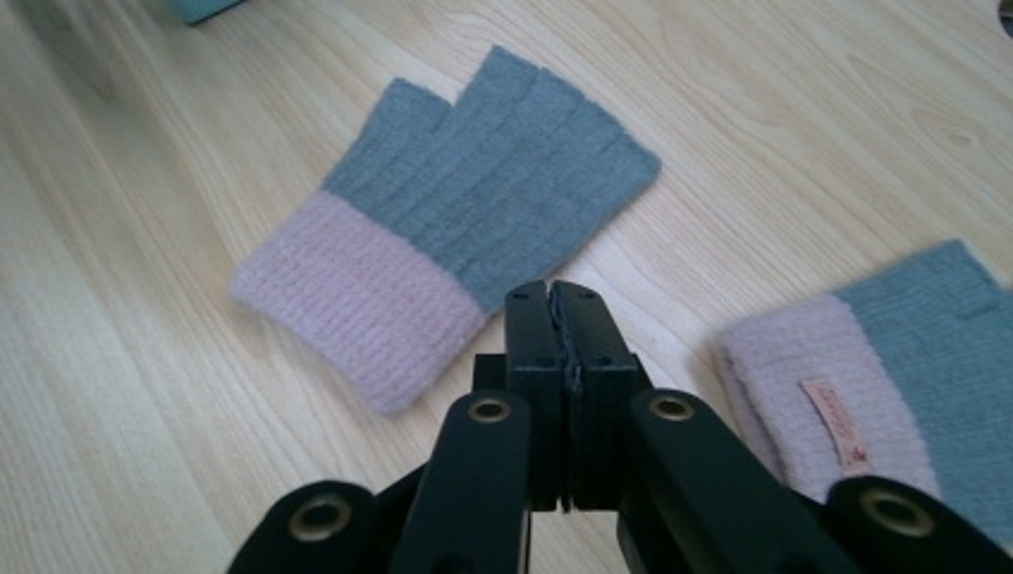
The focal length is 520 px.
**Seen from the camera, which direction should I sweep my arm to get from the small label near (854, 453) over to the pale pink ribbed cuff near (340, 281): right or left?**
left

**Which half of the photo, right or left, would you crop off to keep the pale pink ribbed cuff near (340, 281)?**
right

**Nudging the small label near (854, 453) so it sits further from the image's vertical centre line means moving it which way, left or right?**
right

